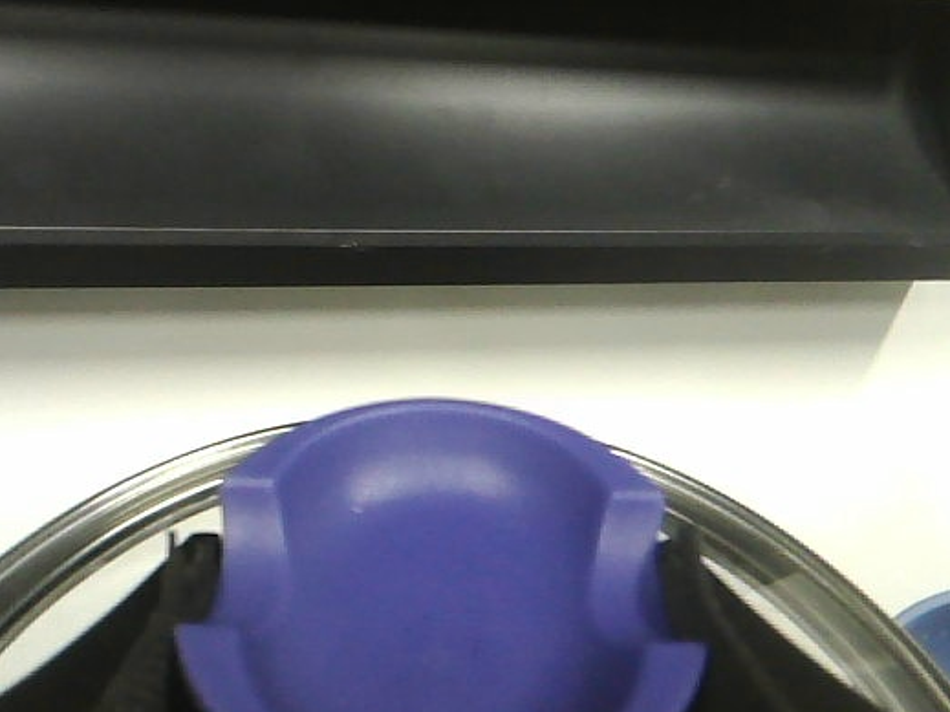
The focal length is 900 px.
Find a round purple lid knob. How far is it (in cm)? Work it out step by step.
Location: (431, 639)
Endpoints: (213, 609), (663, 609)
Size in pixels = 663 − 213 = 450 px
Physical size ≈ 5.4 cm
Depth = focal length × physical size / size in pixels = 900 × 5.4 / 450 = 10.8 cm
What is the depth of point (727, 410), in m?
0.476
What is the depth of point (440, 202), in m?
0.359
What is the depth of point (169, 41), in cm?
34.2
